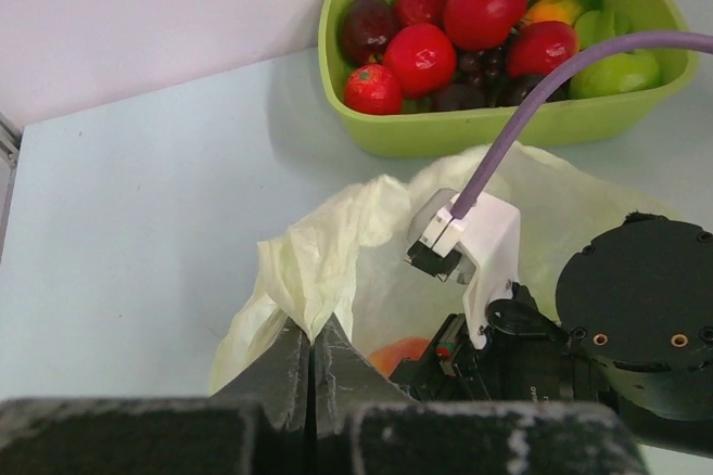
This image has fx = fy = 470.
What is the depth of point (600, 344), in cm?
15.5
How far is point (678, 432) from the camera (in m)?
0.192
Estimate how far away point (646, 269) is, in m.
0.157
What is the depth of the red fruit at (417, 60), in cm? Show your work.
True size ≈ 6.8 cm
Edge pixels: (395, 75), (450, 41)
Apparent size = √((450 − 395)² + (75 − 41)²) = 65 px
Distance = focal length × true size ÷ apparent size = 470 × 6.8 ÷ 65 = 49.2 cm
